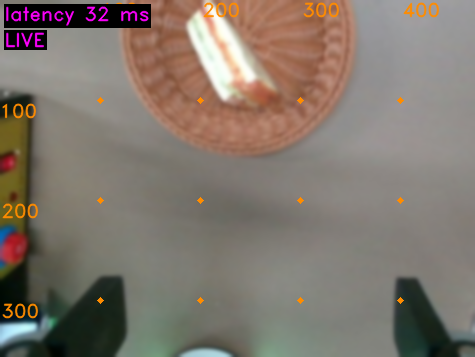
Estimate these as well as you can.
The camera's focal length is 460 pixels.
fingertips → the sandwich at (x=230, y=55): 15.8 inches
